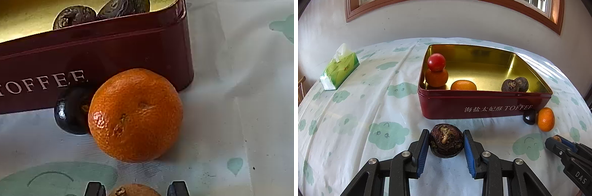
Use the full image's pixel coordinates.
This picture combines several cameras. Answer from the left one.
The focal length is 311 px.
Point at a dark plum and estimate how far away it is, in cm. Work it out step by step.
Position in the image: (71, 110)
Edges: (69, 133), (78, 85)
Span in pixels = sqrt((78 - 69)**2 + (133 - 85)**2) = 49 px
Real span ~ 2.5 cm
Distance from the camera = focal length * real span / span in pixels = 311 * 2.5 / 49 = 15.9 cm
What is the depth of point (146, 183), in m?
0.136
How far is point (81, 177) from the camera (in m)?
0.146
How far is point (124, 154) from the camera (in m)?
0.127
